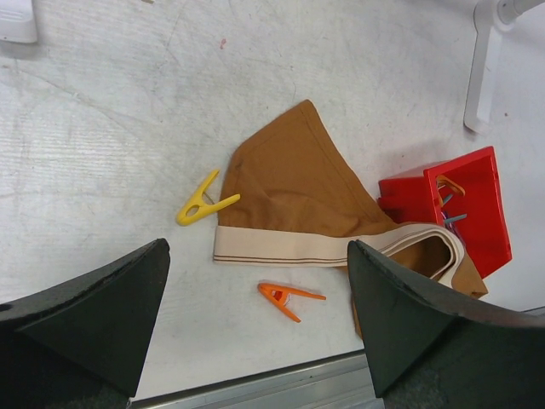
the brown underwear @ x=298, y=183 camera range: 0.351 meters.
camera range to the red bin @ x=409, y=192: 0.363 meters.
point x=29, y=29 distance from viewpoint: 0.232 meters.
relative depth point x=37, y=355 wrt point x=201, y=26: -0.241 meters.
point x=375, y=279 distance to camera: 0.110 meters.
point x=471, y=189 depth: 0.406 meters.
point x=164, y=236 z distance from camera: 0.294 meters.
